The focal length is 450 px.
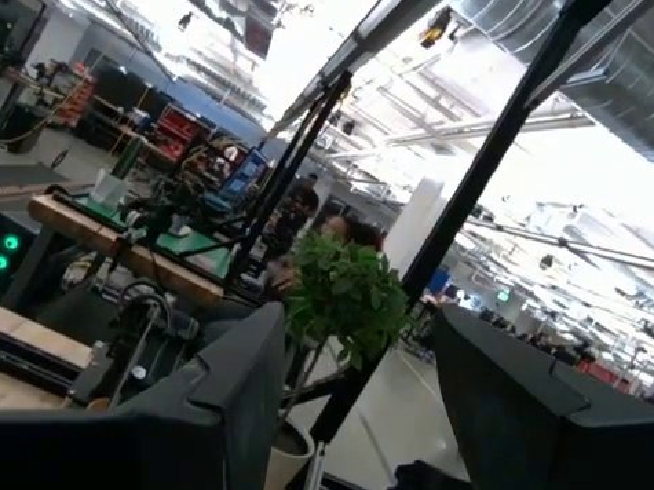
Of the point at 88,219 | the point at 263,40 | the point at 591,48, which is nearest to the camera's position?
the point at 591,48

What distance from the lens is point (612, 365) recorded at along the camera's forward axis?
5.08 metres

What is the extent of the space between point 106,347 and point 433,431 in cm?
379.9

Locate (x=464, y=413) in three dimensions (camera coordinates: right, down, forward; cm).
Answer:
(2.7, 3.3, 8.6)

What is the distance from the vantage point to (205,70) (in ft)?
17.92

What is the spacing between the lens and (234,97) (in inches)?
216.38

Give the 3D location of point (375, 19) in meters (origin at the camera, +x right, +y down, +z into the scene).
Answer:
(0.266, -1.246, 2.466)

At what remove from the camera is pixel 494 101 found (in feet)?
13.42

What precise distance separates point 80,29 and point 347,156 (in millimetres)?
3544

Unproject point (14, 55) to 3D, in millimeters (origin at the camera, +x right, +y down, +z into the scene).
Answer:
(-3542, -2145, 5030)

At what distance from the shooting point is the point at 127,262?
1.68 meters

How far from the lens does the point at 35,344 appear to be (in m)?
0.78

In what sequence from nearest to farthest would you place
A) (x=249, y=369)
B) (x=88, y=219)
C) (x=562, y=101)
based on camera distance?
(x=249, y=369) < (x=88, y=219) < (x=562, y=101)

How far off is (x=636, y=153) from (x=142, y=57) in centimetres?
528.5

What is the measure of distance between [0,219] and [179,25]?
398.3cm

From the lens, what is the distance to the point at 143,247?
1.77 metres

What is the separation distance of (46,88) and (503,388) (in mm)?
6448

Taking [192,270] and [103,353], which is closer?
[103,353]

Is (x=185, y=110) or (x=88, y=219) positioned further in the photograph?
(x=185, y=110)

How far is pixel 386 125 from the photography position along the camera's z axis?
17.811 ft

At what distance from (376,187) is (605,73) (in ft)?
11.46

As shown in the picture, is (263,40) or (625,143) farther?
(263,40)

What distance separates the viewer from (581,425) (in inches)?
2.15
